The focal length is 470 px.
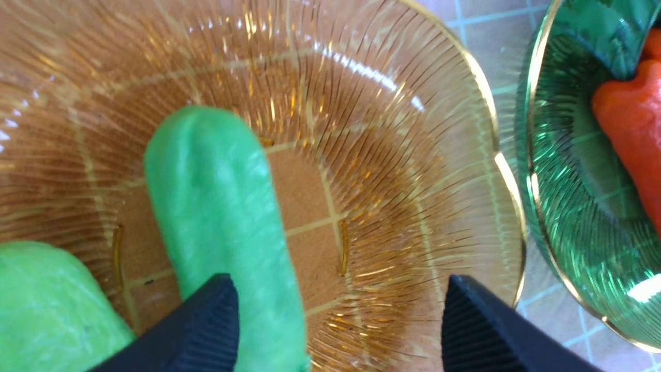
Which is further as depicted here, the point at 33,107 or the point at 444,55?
the point at 444,55

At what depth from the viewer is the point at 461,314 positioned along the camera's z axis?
10.3 cm

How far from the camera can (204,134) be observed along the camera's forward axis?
0.16 m

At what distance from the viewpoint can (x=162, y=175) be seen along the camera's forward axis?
0.512ft

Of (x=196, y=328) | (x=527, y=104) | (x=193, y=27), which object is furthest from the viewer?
(x=527, y=104)

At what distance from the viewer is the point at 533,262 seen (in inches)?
10.51

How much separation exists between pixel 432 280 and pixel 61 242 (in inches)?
6.45

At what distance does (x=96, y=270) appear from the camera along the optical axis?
0.18m

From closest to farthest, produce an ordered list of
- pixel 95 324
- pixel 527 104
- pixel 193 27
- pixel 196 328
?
pixel 196 328 < pixel 95 324 < pixel 193 27 < pixel 527 104

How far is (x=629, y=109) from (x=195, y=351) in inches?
9.90

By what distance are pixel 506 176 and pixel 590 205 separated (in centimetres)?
9.9

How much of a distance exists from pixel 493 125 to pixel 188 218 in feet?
0.44

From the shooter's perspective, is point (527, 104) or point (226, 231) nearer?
point (226, 231)

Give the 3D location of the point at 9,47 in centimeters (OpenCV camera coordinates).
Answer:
(-10.5, -4.5, 15.3)

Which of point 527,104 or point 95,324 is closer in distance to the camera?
point 95,324

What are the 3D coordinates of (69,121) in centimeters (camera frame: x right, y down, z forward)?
(-9.6, -2.4, 17.4)

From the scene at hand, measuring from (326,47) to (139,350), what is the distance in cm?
15.1

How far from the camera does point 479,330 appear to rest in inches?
3.70

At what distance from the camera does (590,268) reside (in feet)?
0.88

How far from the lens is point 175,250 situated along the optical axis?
158mm

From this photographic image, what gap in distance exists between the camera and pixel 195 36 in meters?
0.18

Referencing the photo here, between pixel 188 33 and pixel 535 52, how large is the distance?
0.15m

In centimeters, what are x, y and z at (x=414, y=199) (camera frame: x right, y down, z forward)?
(4.1, 0.7, 22.8)
